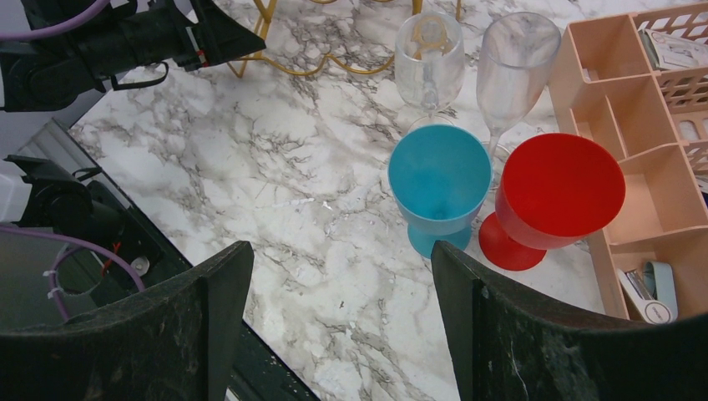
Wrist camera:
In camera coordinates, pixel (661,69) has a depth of 0.374 metres.
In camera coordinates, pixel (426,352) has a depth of 0.393 metres.
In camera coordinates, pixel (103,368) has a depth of 0.062 metres.
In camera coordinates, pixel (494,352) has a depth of 0.083 metres.
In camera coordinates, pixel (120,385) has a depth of 0.066 metres.
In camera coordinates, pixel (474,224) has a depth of 0.431 metres.
